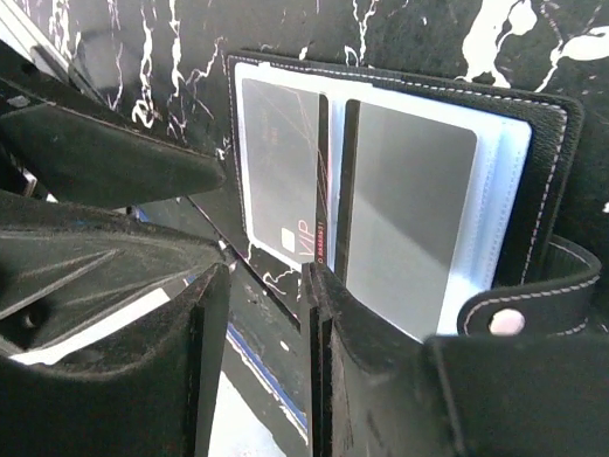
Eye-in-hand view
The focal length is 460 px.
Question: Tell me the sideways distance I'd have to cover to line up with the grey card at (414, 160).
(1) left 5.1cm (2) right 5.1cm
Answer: (2)

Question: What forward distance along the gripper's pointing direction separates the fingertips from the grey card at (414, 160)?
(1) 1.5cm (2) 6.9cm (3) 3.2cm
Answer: (3)

